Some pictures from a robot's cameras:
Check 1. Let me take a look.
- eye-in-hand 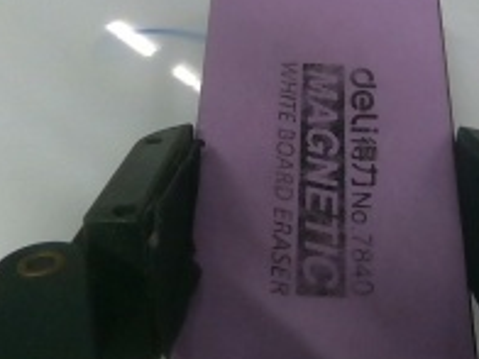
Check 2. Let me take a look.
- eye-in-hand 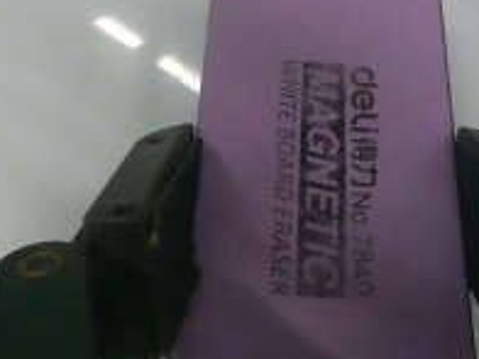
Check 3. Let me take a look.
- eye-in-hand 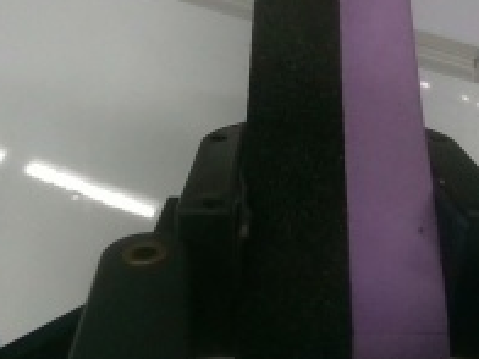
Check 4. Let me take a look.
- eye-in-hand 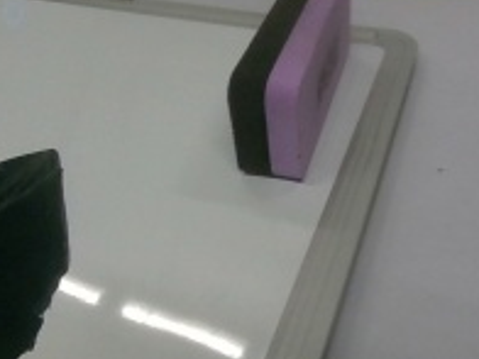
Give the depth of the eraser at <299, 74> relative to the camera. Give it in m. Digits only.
0.200

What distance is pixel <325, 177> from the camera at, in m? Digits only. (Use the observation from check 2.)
0.086

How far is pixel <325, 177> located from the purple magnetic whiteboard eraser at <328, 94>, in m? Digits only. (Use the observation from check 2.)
0.015

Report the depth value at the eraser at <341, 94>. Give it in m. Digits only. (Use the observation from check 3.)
0.094

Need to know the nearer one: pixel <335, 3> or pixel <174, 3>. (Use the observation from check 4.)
pixel <335, 3>

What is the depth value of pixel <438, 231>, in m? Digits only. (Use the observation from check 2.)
0.082

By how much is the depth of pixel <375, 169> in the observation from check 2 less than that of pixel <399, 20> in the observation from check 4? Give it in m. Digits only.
0.241

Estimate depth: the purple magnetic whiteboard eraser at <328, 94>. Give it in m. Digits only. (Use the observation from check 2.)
0.090

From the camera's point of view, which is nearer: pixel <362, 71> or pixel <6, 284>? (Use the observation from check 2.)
pixel <6, 284>

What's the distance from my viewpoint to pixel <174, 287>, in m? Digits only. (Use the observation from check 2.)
0.077

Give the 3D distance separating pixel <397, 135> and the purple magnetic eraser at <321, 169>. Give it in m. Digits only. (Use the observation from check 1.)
0.014

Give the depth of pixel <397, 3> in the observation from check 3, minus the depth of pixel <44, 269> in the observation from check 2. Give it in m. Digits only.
0.041

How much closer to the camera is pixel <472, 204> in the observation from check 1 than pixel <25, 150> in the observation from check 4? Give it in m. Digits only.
0.181

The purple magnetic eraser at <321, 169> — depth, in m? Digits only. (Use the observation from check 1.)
0.086

